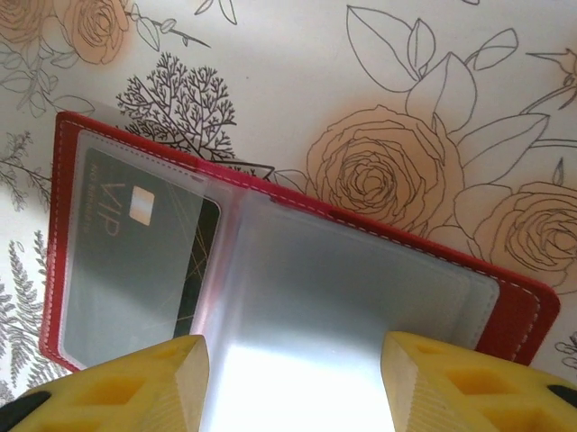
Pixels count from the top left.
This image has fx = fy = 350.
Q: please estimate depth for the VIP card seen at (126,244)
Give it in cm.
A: approximately 11.7 cm
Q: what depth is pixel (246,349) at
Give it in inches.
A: approximately 4.3 in
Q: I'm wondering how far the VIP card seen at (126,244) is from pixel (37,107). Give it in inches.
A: approximately 2.7 in
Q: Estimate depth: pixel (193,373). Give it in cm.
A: approximately 8.2 cm
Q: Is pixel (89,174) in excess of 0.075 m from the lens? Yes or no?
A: yes
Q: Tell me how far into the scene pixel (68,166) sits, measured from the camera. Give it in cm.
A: approximately 12.0 cm
